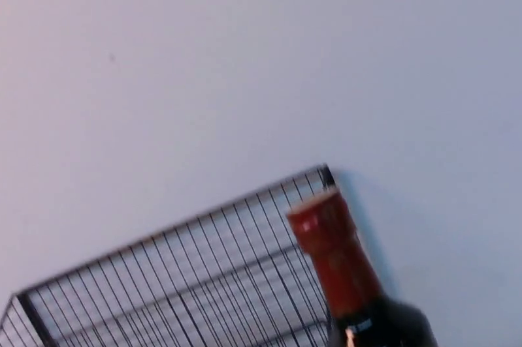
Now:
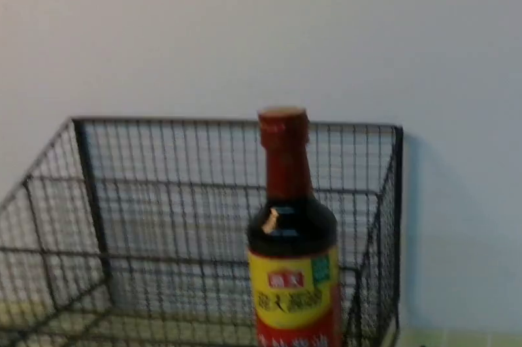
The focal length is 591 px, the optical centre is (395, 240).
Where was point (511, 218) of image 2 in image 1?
[478, 217]
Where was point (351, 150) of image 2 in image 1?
hidden
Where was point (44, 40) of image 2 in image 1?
out of view
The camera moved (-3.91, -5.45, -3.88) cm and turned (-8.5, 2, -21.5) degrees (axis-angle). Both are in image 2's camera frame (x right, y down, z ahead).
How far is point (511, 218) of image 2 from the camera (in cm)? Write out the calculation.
Match in image 1: (478, 217)
Lens distortion: small
Corrected for the turn = (478, 217) rotated by (8.5, -2, 21.5) degrees = (477, 159)
Parallax in y = 159 - 218 = -59 px
Pixels from centre = 159 - 240 = -81 px
Depth = (focal length · move down - pixels from centre · move ahead) / parallax = (591 · (-5.45) - (-81) · (-3.88)) / (-59) = (-3220.95 - 314.28) / (-59) = -3535.23 / (-59) = 59.9 cm
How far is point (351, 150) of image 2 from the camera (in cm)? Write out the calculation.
Match in image 1: hidden, so can't triangulate
Depth by eye ≈ 60.5 cm
